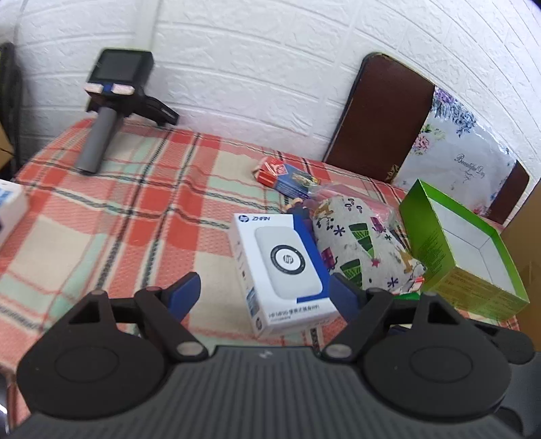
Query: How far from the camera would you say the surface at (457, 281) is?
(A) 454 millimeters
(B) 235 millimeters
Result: B
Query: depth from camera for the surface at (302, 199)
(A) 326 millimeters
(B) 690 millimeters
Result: A
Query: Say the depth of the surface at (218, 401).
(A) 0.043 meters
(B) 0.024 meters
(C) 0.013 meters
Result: A
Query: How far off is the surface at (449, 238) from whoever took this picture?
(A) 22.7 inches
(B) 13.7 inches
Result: B
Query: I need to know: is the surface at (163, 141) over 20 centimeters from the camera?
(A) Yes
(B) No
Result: A
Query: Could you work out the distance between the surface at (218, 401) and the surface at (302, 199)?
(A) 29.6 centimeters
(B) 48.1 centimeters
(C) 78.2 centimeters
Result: A
